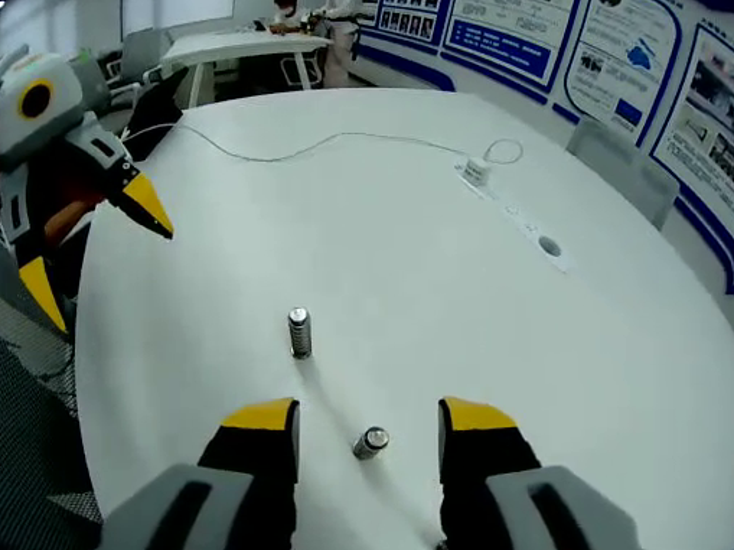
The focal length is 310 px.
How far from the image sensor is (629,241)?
46.9 cm

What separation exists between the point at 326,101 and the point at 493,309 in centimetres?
60.6

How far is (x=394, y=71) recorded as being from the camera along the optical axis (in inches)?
112.10

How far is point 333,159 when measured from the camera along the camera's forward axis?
449 mm

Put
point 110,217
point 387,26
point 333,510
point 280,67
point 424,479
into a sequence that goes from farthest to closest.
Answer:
point 387,26, point 280,67, point 110,217, point 424,479, point 333,510

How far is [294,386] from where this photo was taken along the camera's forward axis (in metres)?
0.221

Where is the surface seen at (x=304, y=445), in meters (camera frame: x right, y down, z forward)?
(-0.044, 0.123, 0.192)

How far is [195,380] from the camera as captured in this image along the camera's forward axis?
0.675ft

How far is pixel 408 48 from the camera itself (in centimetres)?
251.0

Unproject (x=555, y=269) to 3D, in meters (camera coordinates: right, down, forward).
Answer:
(0.258, -0.005, 0.359)

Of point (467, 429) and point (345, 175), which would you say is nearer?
point (467, 429)

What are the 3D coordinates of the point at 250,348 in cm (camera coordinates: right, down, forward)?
(-9.6, 6.2, 23.4)

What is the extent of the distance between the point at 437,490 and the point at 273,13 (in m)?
4.779

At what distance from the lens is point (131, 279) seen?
9.91 inches

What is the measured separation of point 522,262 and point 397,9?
3.459 m

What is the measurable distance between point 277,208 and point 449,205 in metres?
0.233

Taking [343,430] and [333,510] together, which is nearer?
[333,510]

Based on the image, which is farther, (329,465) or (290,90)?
(290,90)

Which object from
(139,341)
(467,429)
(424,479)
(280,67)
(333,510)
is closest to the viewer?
(467,429)

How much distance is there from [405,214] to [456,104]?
0.661m

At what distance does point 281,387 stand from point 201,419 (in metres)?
0.071

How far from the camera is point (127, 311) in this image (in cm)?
22.9

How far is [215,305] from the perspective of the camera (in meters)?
0.255
